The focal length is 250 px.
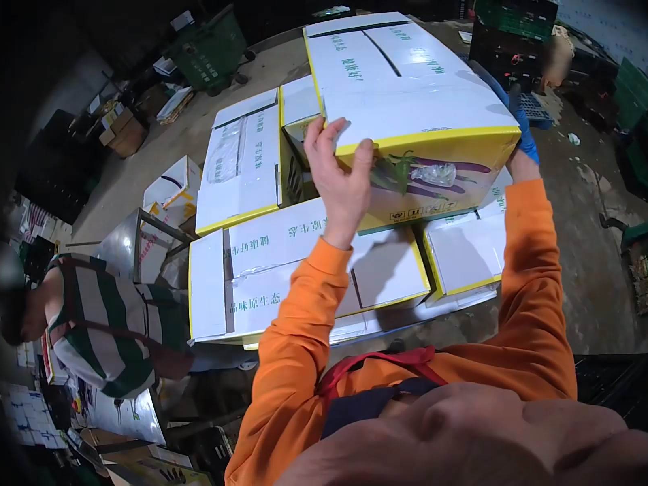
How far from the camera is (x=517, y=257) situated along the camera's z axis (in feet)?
1.011

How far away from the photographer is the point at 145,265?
51.20 inches

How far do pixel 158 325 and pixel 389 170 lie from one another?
0.868 metres

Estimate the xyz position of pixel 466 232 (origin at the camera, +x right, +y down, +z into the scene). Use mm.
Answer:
(306, -26, 475)

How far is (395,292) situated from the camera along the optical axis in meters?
0.469

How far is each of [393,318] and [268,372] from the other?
0.501 meters

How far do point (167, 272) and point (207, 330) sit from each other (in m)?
1.457

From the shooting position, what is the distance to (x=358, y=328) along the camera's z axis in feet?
2.364

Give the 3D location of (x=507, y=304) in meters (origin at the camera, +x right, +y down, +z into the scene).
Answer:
(0.285, 0.095, 0.302)

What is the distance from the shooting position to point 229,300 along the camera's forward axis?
0.549 meters

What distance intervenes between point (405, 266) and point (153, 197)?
2478 mm

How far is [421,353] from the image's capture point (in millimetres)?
318

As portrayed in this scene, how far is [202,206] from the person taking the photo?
2.251 feet

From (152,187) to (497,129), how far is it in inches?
101.24

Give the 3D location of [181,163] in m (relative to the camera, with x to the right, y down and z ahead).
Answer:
(-1.322, -0.738, 1.931)

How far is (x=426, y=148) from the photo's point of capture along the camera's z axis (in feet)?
0.933

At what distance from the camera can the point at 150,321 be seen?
68.3cm
